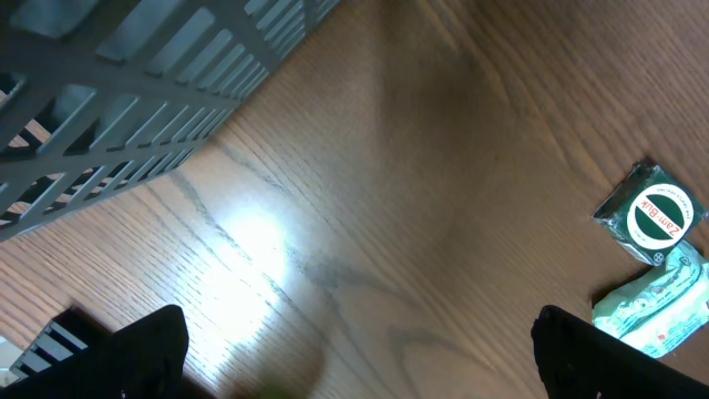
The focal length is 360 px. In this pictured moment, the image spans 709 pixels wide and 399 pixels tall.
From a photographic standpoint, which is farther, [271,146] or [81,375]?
[271,146]

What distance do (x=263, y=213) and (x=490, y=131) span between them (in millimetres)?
206

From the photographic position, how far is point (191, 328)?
322 millimetres

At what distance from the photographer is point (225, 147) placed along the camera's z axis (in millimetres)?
299

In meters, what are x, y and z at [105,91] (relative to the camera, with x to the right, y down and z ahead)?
(-0.078, -0.034, 0.111)

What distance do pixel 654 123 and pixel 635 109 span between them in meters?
0.02

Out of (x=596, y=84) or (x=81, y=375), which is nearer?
(x=81, y=375)

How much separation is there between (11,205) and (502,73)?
0.32 metres

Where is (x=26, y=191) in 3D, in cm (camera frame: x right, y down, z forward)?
(-11.2, -0.3, 12.0)

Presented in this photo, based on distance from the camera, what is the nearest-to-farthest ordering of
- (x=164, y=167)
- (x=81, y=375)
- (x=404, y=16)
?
1. (x=81, y=375)
2. (x=164, y=167)
3. (x=404, y=16)

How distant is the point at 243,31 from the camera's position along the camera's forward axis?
0.499 feet

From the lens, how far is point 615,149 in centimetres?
31.3

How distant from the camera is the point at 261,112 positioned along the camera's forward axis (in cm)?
29.6

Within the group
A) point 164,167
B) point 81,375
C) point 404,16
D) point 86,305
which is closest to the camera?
point 81,375

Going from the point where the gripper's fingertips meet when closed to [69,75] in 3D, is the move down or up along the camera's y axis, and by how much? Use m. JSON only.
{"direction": "up", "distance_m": 0.066}

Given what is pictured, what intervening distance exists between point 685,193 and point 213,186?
394 millimetres

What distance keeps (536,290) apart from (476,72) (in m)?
0.20

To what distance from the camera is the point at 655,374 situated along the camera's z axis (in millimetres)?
60

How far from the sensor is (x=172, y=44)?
11.7cm

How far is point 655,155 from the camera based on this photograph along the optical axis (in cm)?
31.5

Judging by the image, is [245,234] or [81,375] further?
[245,234]

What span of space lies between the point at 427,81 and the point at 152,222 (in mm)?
261

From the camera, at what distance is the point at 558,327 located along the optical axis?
84mm

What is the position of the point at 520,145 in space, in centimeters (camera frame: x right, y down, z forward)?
(14.0, -4.7, 30.9)

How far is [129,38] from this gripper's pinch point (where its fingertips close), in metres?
0.10

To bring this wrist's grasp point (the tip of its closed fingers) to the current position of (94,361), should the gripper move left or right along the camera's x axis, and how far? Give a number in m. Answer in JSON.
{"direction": "left", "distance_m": 0.047}

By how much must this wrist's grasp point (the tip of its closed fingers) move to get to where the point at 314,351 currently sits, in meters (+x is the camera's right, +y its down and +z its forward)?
(-0.039, 0.106, 0.235)
